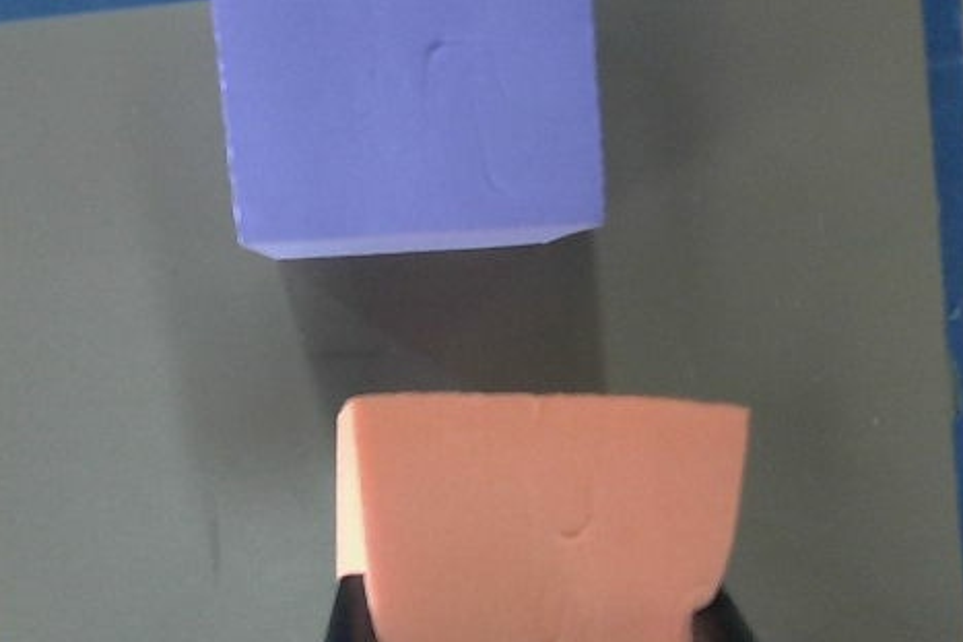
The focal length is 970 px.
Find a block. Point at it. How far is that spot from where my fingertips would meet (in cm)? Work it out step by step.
Where the fingertips would meet: pixel (531, 624), depth ≈ 15.9 cm
Block: pixel (407, 54), depth ≈ 15.6 cm
Ahead = object depth - fingertip depth = 15.6 - 15.9 = -0.3 cm
Right of the fingertips ≈ -2.0 cm
Down from the fingertips ≈ -9.3 cm
Straight-line distance = √(ahead² + right² + down²) = √((-0.3)² + (-2.0)² + (-9.3)²) = 9.5 cm
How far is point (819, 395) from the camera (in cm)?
23.0
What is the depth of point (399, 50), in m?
0.156
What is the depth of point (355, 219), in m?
0.159
